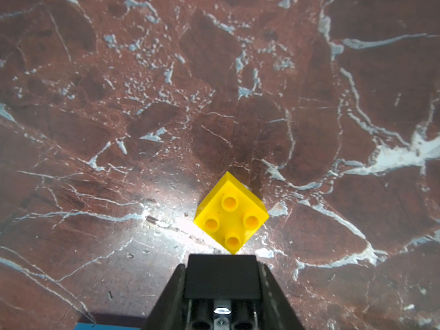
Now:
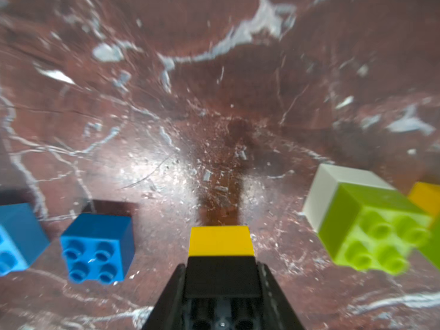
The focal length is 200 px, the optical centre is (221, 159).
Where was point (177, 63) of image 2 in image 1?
[306, 266]
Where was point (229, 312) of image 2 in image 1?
moved
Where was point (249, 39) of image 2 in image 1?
[355, 262]
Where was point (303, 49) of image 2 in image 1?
[387, 273]
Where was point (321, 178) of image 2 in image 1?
out of view
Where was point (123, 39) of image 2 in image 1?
[277, 248]
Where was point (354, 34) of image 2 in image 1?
[421, 272]
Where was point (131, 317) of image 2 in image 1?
out of view
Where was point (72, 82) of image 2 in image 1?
hidden
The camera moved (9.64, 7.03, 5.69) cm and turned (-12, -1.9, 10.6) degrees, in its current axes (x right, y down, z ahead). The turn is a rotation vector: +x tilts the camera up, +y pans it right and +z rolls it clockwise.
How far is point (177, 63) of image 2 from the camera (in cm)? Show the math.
Same point in image 1: (306, 266)
Lens distortion: small, but non-square pixels can throw off triangulation
Depth ≈ 9.5 cm
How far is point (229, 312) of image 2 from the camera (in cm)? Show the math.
Same point in image 1: it moved, so can't triangulate
Depth ≈ 7.5 cm
